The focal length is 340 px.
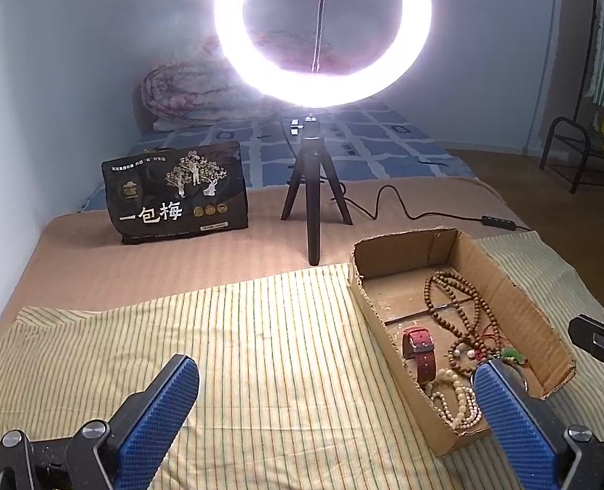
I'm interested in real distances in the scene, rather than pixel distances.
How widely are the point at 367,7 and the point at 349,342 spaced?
1.609 m

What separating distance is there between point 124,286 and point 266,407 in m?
0.287

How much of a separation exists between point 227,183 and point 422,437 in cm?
43.6

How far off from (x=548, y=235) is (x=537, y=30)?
1362mm

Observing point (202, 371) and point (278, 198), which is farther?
point (278, 198)

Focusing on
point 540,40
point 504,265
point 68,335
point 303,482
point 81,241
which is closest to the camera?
point 303,482

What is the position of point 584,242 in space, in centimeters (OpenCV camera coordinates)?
(119.0, -3.1, 105.6)

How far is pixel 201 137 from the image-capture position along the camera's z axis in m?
1.012

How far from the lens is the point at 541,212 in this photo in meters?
1.243

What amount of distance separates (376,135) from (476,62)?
1.136 meters

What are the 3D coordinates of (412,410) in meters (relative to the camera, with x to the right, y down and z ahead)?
(0.102, 0.157, 0.277)

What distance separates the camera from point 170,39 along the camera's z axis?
44.45 inches

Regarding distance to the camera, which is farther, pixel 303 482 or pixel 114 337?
pixel 114 337

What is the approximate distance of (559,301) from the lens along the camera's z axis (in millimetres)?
382

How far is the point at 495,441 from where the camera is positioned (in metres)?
0.244

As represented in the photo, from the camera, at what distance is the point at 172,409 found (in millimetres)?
88

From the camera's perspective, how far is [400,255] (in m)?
0.430

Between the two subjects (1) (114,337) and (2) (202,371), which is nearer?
(2) (202,371)

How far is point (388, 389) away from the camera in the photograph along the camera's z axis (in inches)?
12.09

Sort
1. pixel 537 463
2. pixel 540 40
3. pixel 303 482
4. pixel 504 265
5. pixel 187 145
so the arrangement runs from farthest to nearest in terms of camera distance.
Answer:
pixel 540 40 → pixel 187 145 → pixel 504 265 → pixel 303 482 → pixel 537 463

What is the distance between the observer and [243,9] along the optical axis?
33.6cm

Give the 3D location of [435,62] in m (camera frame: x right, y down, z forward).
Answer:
(0.695, -1.011, 1.528)

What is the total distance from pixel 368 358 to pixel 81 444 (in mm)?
319
